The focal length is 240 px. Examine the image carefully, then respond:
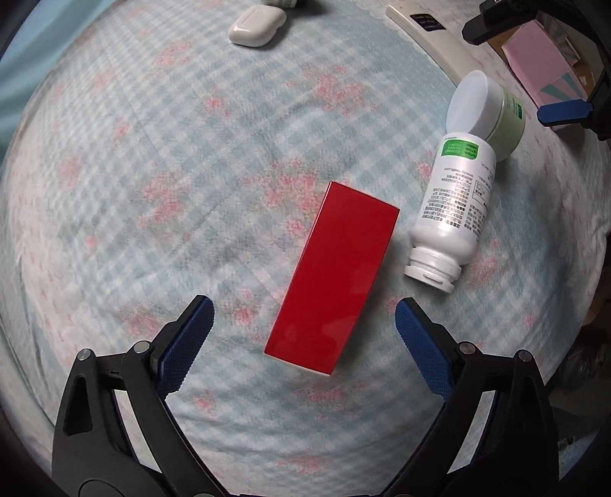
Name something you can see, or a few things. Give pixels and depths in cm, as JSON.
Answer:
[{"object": "red box", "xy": [336, 275], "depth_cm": 11.9}, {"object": "bed", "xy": [160, 161], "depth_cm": 15.5}, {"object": "white bottle", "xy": [455, 207], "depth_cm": 12.0}]

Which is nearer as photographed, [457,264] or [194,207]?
[457,264]

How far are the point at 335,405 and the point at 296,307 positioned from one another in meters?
0.107

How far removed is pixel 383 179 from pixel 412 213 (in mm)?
33

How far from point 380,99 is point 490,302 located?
20.0 cm

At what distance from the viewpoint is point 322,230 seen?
11.9 cm

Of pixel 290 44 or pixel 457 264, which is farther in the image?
pixel 290 44

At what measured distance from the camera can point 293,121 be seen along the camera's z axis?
160mm

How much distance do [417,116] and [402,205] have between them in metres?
0.081

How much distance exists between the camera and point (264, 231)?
0.515 feet

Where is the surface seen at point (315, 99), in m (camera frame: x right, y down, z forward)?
(0.007, -0.103, 0.161)

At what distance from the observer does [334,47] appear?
164mm

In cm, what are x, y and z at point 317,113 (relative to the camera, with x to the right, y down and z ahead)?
(0.9, -9.0, 16.1)

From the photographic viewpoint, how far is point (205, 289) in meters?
0.154

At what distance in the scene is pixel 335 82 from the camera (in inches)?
6.40

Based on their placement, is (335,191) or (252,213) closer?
(335,191)

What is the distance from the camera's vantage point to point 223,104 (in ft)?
0.518

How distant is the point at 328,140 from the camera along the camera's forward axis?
16.0cm
